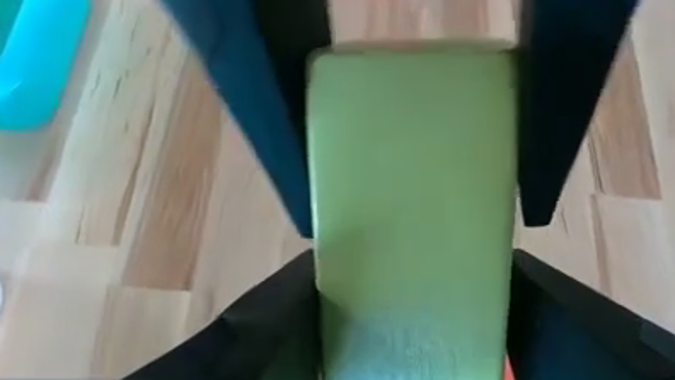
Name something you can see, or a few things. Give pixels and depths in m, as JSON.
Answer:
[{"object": "block", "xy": [415, 227], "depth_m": 0.078}]

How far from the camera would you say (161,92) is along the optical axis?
13.64 inches

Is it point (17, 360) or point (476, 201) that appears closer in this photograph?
point (476, 201)

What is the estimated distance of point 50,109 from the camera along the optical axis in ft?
1.092

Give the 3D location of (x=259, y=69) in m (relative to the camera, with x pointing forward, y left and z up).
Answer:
(0.076, 0.010, 0.017)

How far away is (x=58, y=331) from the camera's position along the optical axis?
28.8 centimetres

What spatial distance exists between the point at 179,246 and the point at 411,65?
0.256 meters

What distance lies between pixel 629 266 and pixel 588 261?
0.075 ft

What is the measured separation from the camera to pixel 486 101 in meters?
0.071

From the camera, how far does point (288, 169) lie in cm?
8.6

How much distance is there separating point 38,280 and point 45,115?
0.319 feet

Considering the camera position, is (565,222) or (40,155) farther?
(40,155)

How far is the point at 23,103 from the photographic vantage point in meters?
0.308

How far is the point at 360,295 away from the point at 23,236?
0.938ft

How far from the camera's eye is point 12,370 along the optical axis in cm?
28.1

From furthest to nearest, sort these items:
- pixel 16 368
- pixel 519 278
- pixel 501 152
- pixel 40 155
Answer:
pixel 40 155 > pixel 16 368 > pixel 519 278 > pixel 501 152

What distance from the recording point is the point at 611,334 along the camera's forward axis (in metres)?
0.070

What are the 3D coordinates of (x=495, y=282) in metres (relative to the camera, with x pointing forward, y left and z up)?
(0.079, -0.023, -0.013)
